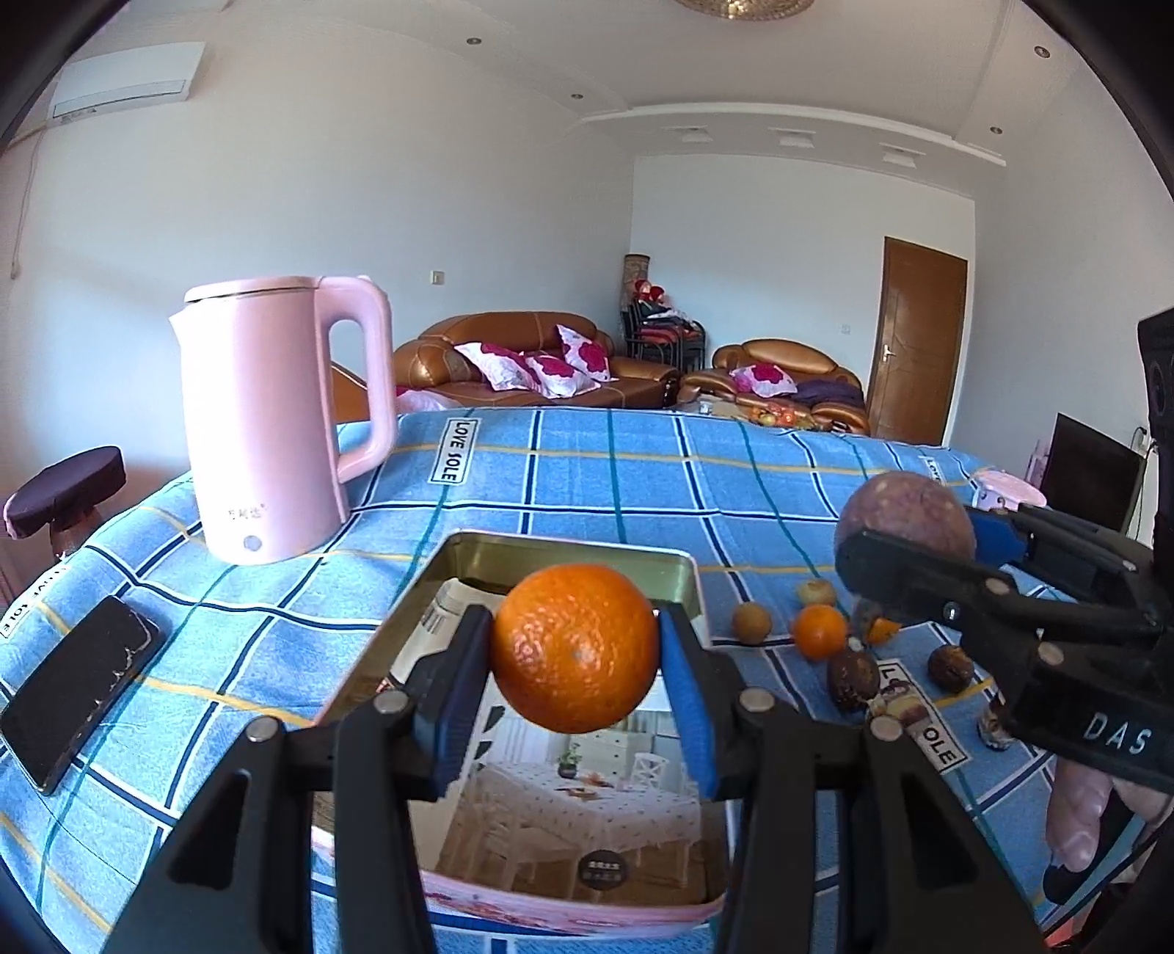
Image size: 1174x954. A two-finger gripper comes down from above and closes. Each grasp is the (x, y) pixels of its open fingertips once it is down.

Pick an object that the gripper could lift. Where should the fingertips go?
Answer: [[723, 613], [775, 647]]

